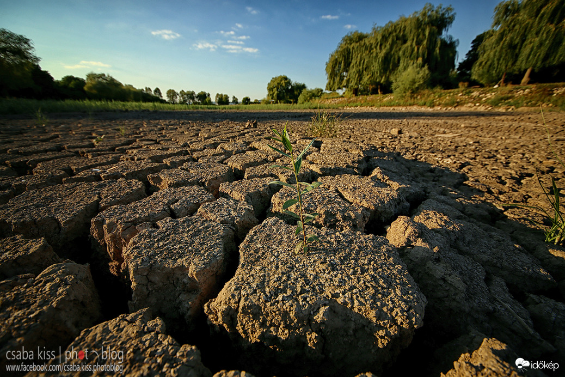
the sprouting plant at (298,187) depth value: 0.324 meters.
the point at (114,254) depth value: 0.391 meters.
the dry soil chunk at (460,285) depth value: 0.312 meters.
the rock fragment at (141,219) depth value: 0.413 meters.
the point at (56,272) depth value: 0.303 meters.
the point at (201,291) depth value: 0.315 meters.
camera range to the point at (237,310): 0.280 meters.
